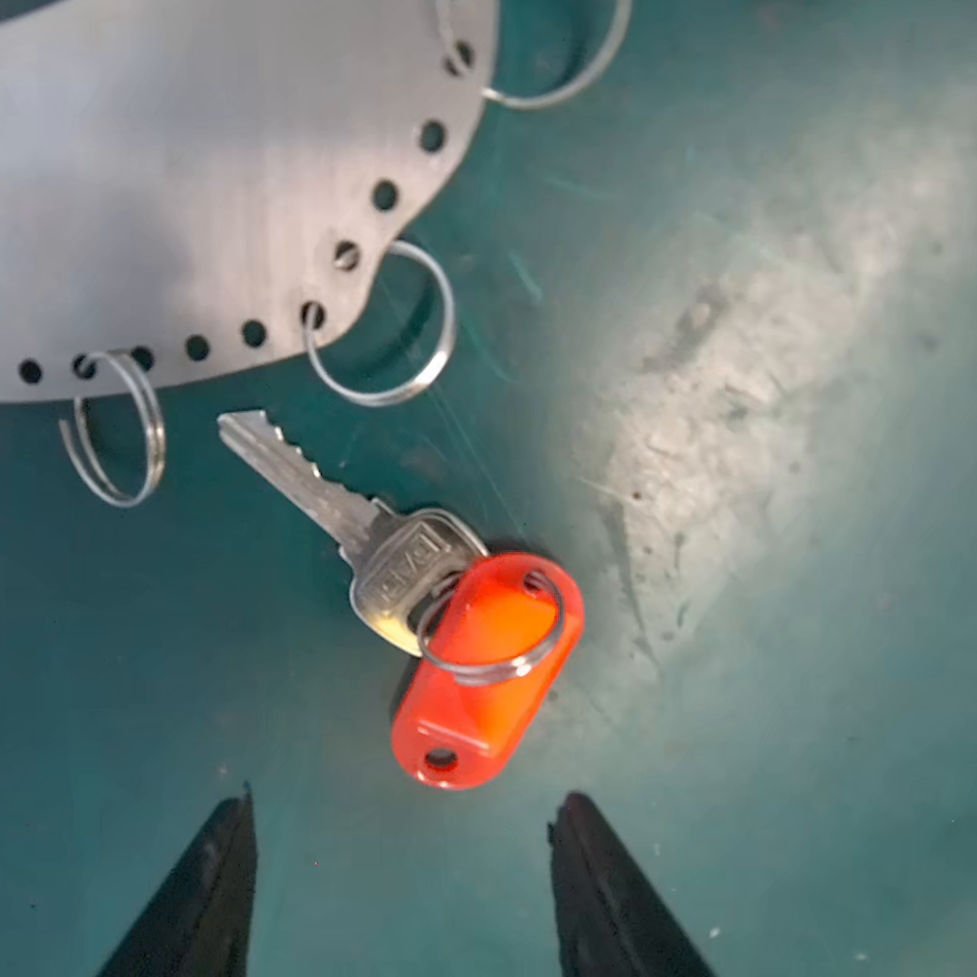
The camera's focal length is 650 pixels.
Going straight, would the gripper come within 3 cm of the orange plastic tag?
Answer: yes
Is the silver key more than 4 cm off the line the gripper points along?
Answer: no
